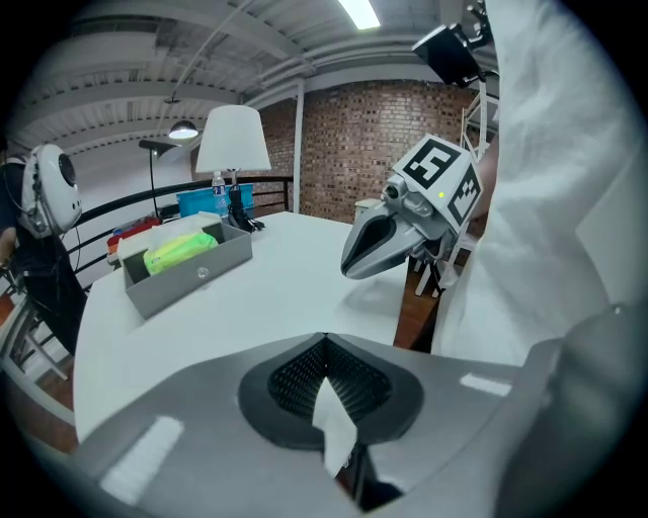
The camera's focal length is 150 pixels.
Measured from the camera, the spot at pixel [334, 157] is 1978 mm away.
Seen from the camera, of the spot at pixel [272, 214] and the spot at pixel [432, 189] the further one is the spot at pixel [272, 214].
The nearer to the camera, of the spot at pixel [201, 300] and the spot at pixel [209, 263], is the spot at pixel [201, 300].
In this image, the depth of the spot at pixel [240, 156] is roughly 311 mm.
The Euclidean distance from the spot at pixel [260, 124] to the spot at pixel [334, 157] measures 2016 mm.
